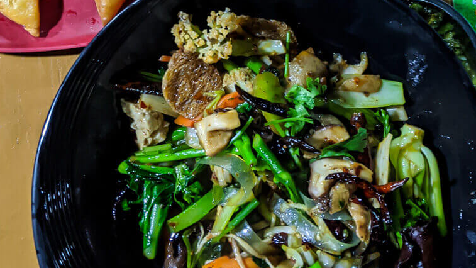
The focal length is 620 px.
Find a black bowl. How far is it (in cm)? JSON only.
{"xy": [463, 30], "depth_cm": 39.1}
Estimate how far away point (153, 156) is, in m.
0.359
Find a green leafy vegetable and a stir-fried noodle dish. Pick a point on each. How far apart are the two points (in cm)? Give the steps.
Green leafy vegetable: at (417, 177), depth ≈ 35.4 cm
Stir-fried noodle dish: at (275, 180), depth ≈ 35.1 cm
Difference across the image ≈ 8.0 cm
Depth difference = 35.4 − 35.1 = 0.3 cm
Total distance = √(difference across the image² + depth difference²) = √(8.0² + 0.3²) = 8.0 cm
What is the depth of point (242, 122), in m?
0.350
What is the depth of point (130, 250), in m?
0.363
